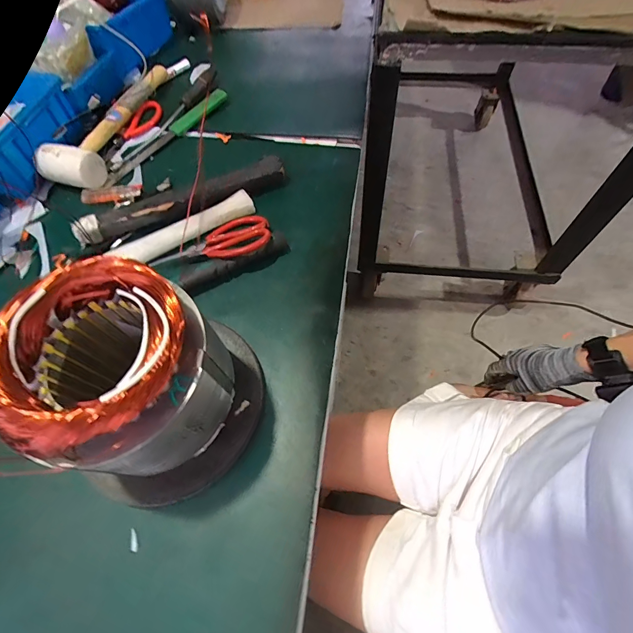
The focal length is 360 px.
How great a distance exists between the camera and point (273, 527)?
328 mm

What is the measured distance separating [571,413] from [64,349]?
0.518 meters

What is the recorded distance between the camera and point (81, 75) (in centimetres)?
59.4

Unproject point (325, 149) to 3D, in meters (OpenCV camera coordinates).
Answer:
(0.014, -0.261, 0.556)

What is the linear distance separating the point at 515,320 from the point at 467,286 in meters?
0.192

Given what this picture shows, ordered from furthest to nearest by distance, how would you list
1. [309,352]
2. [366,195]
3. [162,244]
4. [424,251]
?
[424,251], [366,195], [162,244], [309,352]

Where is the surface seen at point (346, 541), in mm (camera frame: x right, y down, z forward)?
(45, 340, 538)

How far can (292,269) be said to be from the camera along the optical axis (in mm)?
467

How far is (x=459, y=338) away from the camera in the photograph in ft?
3.869

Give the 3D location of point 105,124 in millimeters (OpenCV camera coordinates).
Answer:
(-331, -300, 559)

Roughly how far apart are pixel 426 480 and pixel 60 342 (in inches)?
18.19

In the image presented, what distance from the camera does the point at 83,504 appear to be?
0.351 metres

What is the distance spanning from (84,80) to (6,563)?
2.252ft

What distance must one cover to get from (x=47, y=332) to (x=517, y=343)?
132.6cm

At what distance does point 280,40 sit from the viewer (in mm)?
744

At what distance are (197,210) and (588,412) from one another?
54.1cm

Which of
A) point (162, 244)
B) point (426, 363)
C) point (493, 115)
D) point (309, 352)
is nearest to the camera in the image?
point (309, 352)

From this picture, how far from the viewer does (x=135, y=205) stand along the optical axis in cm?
50.4

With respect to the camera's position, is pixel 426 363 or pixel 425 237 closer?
pixel 426 363

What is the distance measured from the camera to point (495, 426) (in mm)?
476

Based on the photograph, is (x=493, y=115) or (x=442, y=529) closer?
(x=442, y=529)

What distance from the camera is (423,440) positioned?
504 mm
